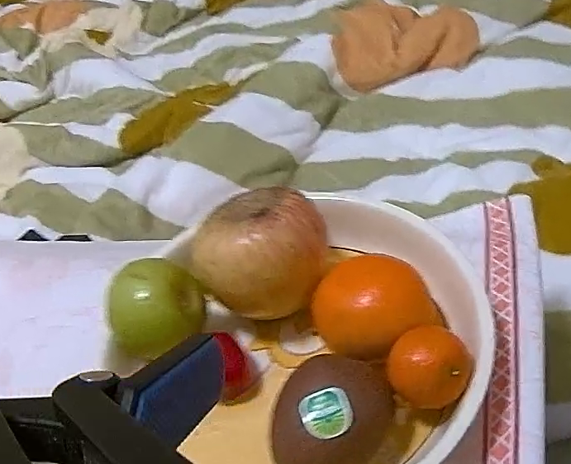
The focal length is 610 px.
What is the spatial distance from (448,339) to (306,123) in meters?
0.55

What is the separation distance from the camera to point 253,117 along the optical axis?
0.75 meters

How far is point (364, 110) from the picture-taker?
2.651 ft

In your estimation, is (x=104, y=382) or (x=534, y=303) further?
(x=534, y=303)

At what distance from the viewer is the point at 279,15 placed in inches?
40.86

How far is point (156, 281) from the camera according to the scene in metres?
0.30

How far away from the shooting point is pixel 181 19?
44.14 inches

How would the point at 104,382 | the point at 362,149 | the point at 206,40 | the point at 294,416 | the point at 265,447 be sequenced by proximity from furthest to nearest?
1. the point at 206,40
2. the point at 362,149
3. the point at 265,447
4. the point at 294,416
5. the point at 104,382

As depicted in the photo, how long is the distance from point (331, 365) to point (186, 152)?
19.42 inches

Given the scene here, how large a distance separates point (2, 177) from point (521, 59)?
774 mm

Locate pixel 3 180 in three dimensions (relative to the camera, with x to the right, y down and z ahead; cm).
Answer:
(-42.6, -6.9, 85.6)

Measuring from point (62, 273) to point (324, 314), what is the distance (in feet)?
0.69

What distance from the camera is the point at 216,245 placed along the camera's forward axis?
311mm

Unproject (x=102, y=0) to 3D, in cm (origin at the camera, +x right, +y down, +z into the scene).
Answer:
(-40.1, -47.3, 120.1)

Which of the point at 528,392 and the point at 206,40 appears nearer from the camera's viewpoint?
the point at 528,392

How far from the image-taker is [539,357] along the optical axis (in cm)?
28.3

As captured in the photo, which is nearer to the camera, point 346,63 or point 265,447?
point 265,447

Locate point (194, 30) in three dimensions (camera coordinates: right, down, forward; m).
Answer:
(-0.166, -0.345, 1.030)

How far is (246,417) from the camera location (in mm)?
301

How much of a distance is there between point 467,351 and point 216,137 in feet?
1.72

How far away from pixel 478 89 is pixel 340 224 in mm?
506

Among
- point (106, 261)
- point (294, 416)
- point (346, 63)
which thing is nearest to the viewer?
point (294, 416)

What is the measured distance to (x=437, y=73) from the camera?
0.82 m
